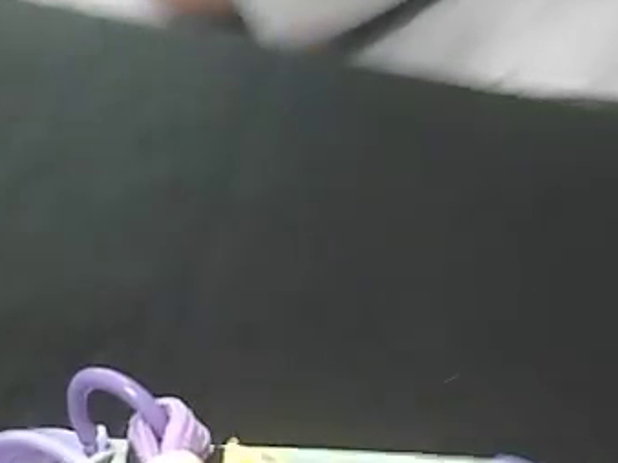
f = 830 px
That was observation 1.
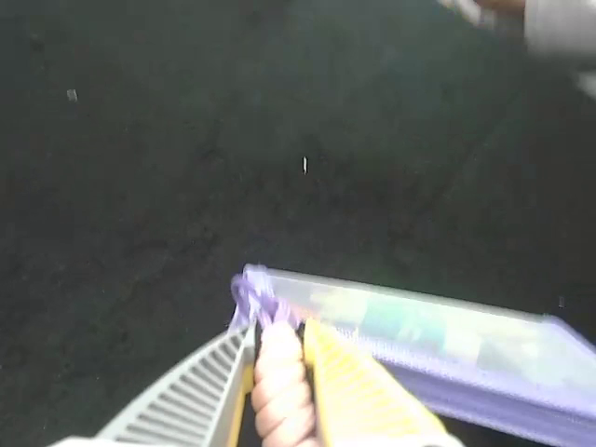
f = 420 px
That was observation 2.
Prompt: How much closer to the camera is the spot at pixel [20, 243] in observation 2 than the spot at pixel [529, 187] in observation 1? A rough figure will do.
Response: 7in

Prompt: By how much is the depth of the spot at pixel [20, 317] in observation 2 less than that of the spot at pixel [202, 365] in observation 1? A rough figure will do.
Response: 4in

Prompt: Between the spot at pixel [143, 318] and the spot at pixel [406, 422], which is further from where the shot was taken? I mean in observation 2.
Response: the spot at pixel [143, 318]

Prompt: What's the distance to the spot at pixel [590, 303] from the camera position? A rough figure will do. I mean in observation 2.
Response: approx. 12in

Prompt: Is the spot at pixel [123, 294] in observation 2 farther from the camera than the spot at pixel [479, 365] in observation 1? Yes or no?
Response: no

